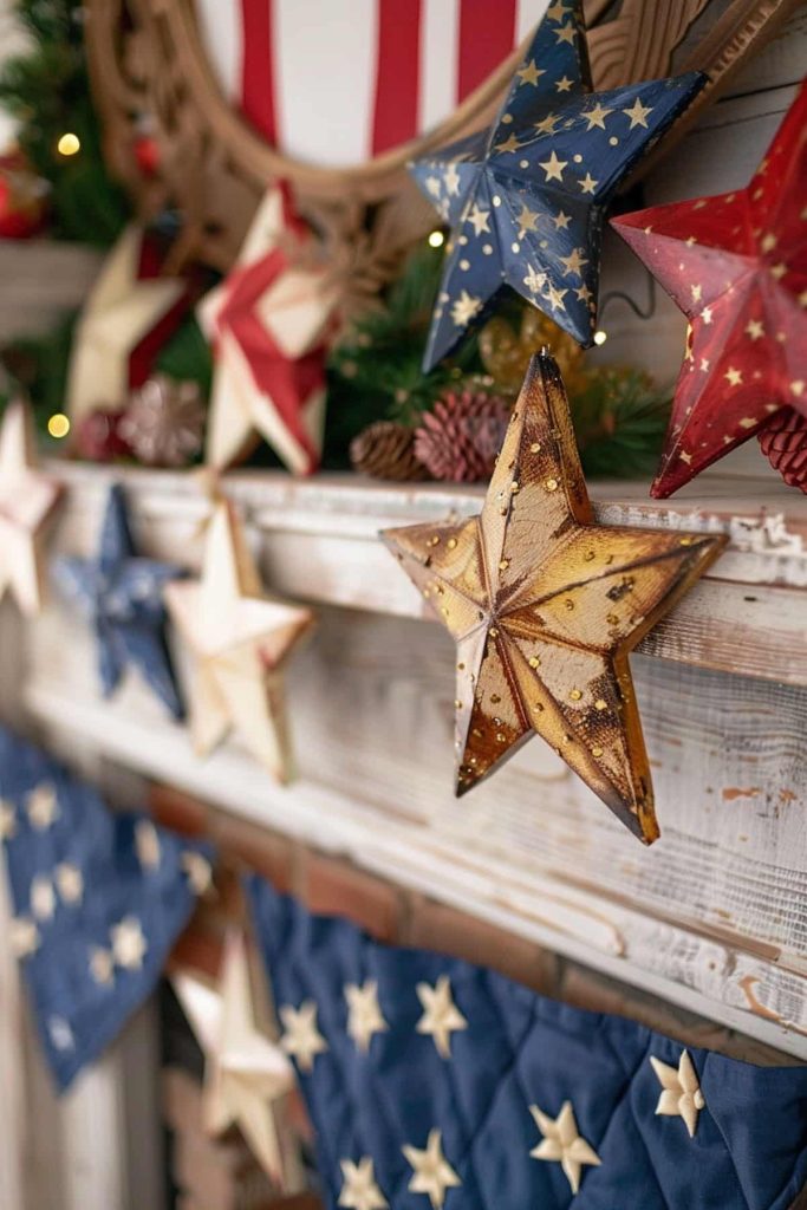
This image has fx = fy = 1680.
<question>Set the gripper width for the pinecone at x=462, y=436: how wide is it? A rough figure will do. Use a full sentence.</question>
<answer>From the image, the width of the pinecone at x=462, y=436 is estimated at 0.04 m.</answer>
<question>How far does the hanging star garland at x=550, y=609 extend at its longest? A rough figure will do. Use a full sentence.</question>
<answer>Lengthwise, the hanging star garland at x=550, y=609 comes in at around 0.16 m.</answer>
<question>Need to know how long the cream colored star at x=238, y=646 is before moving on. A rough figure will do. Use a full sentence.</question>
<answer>The real-world length of the cream colored star at x=238, y=646 comes to approximately 0.11 m.</answer>
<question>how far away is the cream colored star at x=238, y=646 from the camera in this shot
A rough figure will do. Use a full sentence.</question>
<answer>Judging by eye, the cream colored star at x=238, y=646 is 0.68 m from the camera.</answer>
